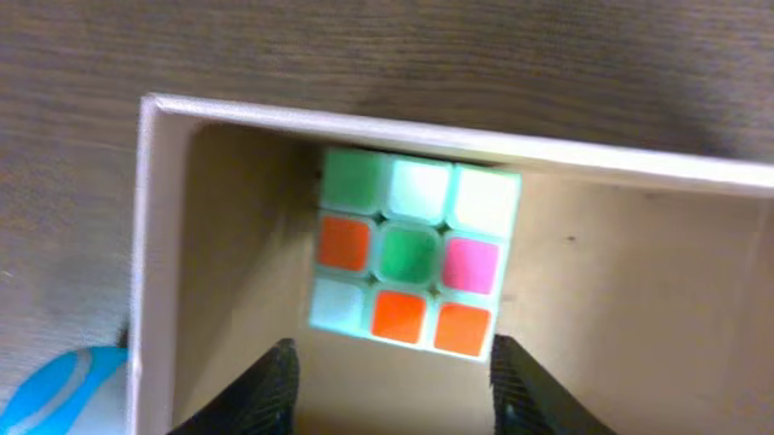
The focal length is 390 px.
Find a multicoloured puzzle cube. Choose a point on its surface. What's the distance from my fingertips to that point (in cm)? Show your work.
Where the fingertips would meet: pixel (382, 360), depth ≈ 9.5 cm
Multicoloured puzzle cube: pixel (417, 213), depth ≈ 11.3 cm
Ahead = object depth − fingertip depth = 11.3 − 9.5 = 1.8 cm
Right of the fingertips ≈ 1.0 cm
Down from the fingertips ≈ -3.6 cm
Total distance = √(ahead² + right² + down²) = √(1.8² + 1.0² + (-3.6)²) = 4.1 cm
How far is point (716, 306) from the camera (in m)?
0.160
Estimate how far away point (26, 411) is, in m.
0.150
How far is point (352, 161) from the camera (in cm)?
11.2
